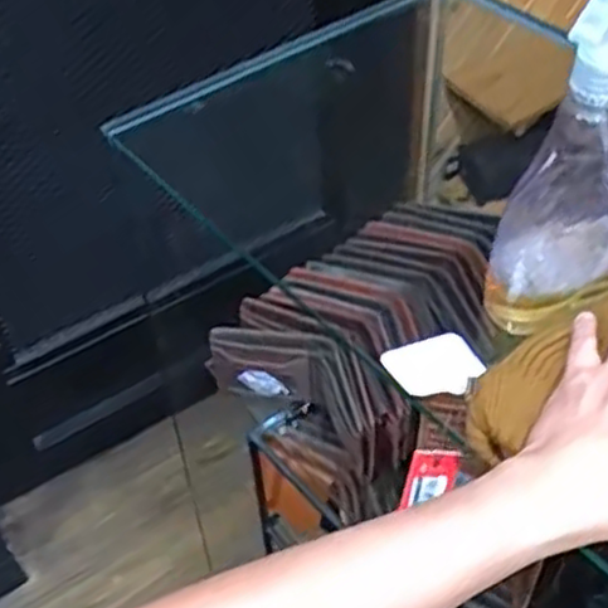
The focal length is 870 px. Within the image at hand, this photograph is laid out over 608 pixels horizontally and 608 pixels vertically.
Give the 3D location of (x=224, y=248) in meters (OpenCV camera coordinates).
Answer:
(-0.161, -0.109, 1.770)

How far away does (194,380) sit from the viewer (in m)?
2.006

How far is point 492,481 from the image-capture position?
41.8 cm

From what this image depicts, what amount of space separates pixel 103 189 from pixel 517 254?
1219 mm

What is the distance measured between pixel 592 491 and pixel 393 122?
137.3 centimetres

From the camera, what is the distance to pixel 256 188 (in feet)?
5.636

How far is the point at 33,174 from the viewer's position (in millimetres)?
1561

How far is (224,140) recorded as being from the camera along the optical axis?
5.318 feet

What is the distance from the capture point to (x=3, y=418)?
1667 mm

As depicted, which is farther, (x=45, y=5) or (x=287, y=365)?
(x=45, y=5)

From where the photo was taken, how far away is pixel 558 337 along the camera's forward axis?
512 mm

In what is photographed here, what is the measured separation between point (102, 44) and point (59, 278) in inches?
18.21

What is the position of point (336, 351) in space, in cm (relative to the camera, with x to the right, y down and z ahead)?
(3.1, 4.6, 82.6)

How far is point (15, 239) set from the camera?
1.614 m

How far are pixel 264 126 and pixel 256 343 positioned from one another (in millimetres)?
853

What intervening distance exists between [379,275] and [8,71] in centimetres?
81.7

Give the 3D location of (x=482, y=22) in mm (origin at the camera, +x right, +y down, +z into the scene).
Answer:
(350, -548, 1790)

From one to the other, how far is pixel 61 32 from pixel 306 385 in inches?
32.10

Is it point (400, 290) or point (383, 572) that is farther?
point (400, 290)

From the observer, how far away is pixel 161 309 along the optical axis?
69.13 inches

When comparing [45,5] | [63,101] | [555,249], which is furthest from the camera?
[63,101]

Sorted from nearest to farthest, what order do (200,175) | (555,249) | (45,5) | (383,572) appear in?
1. (383,572)
2. (555,249)
3. (45,5)
4. (200,175)

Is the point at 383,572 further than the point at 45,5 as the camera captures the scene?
No
